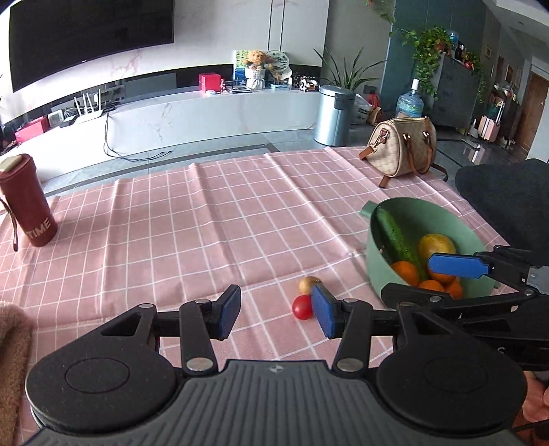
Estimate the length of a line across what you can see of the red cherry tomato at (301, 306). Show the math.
True span ~ 2.7 cm
Edges: (300, 295), (303, 320)
Span in pixels = sqrt((303 - 300)**2 + (320 - 295)**2) = 25 px
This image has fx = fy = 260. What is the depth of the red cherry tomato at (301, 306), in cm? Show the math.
Distance = focal length * true span / span in pixels = 260 * 2.7 / 25 = 28.1 cm
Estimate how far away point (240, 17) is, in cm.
129.8
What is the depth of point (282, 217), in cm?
41.2
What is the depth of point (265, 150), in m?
1.52
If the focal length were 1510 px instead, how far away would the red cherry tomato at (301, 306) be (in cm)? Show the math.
Distance = focal length * true span / span in pixels = 1510 * 2.7 / 25 = 163.1 cm
